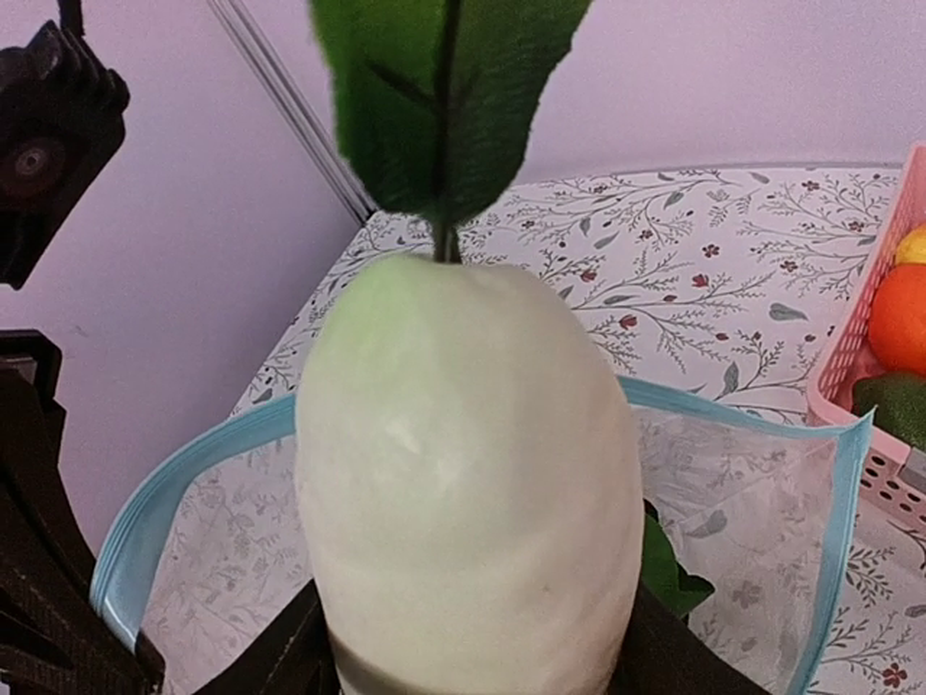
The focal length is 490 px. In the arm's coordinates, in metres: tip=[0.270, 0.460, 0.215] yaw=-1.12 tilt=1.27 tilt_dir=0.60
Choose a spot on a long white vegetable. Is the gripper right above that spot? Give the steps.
Long white vegetable: at (468, 466)
Going straight down, the gripper lands at: (471, 597)
Gap right in the image ≈ 0.023 m
Gap up in the image ≈ 0.000 m
Image right, in the arm's axes = (cos(yaw), sin(yaw)) = (cos(-1.12), sin(-1.12)) = (0.436, -0.900)
Image up, in the arm's axes = (-sin(yaw), cos(yaw)) = (0.900, 0.436)
Move = gap right × image right + gap up × image up = 0.023 × (0.436, -0.900) + 0.000 × (0.900, 0.436) = (0.010, -0.021) m
Goal = tip + move = (0.270, 0.460) + (0.010, -0.021) = (0.280, 0.439) m
Distance to move = √(0.010² + (-0.021)²) = 0.023 m
Lined up (within 0.02 m)? 0.023 ≥ 0.02, so no
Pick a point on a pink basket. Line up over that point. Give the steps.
Pink basket: at (847, 343)
Going straight down, the gripper lands at: (471, 597)
Gap right in the image ≈ 0.174 m
Gap up in the image ≈ 0.130 m
Image right, in the arm's axes = (cos(yaw), sin(yaw)) = (cos(-1.12), sin(-1.12)) = (0.436, -0.900)
Image up, in the arm's axes = (-sin(yaw), cos(yaw)) = (0.900, 0.436)
Move = gap right × image right + gap up × image up = 0.174 × (0.436, -0.900) + 0.130 × (0.900, 0.436) = (0.193, -0.100) m
Goal = tip + move = (0.270, 0.460) + (0.193, -0.100) = (0.463, 0.360) m
Distance to move = √(0.193² + (-0.100)²) = 0.217 m
Lined up before moving (within 0.02 m)? 0.217 ≥ 0.02, so no
